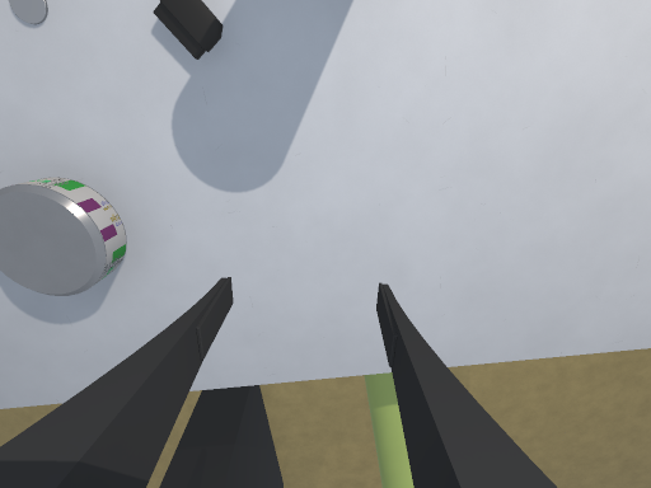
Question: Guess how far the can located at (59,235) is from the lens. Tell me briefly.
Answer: 221 millimetres or so.

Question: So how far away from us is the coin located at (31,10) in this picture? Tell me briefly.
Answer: Around 201 millimetres.

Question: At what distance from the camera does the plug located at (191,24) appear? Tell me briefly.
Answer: It's roughly 197 millimetres from the lens.

